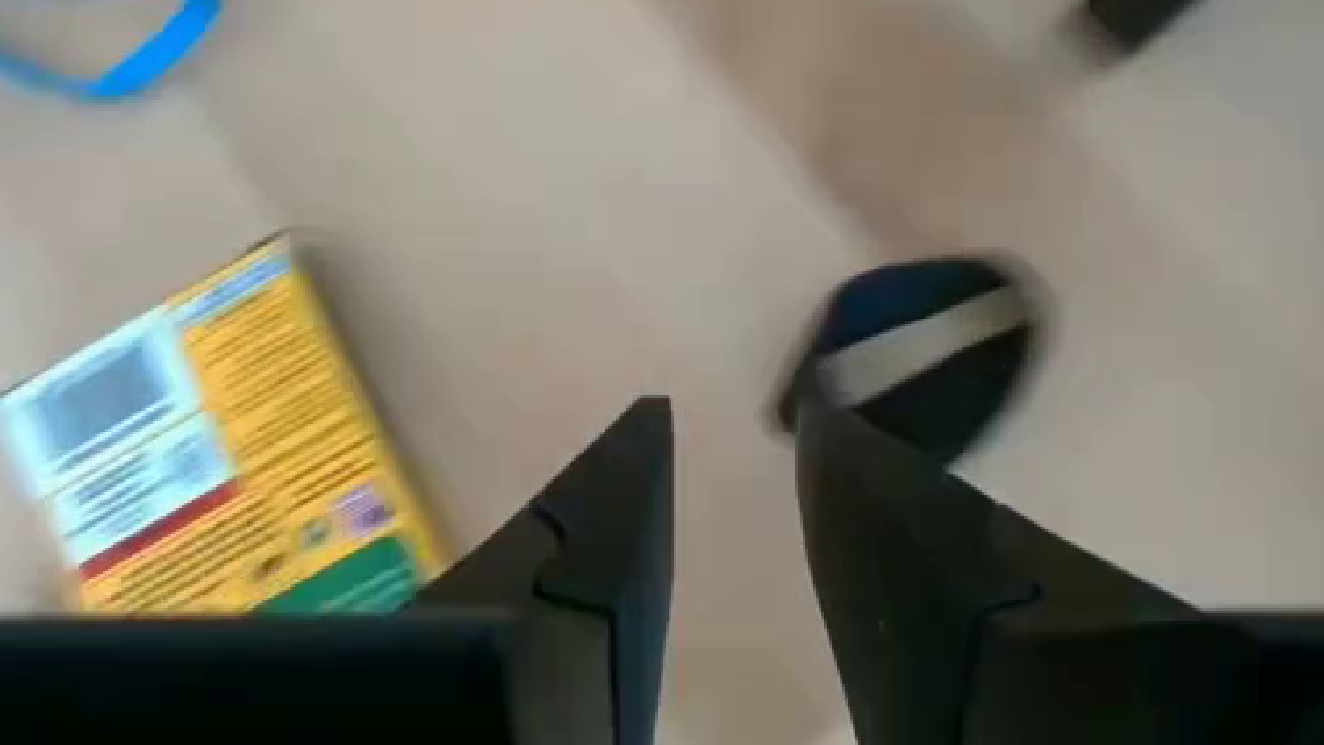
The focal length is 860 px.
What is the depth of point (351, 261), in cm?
18.5
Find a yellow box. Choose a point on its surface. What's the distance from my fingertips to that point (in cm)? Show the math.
Where the fingertips would meet: pixel (749, 437), depth ≈ 10.9 cm
Yellow box: pixel (222, 440), depth ≈ 17.0 cm
Forward = object depth − fingertip depth = 17.0 − 10.9 = 6.1 cm
Right of the fingertips ≈ -9.9 cm
Down from the fingertips ≈ 1.1 cm
Distance = √(forward² + right² + down²) = √(6.1² + (-9.9)² + 1.1²) = 11.7 cm
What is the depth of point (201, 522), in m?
0.168
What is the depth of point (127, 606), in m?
0.167
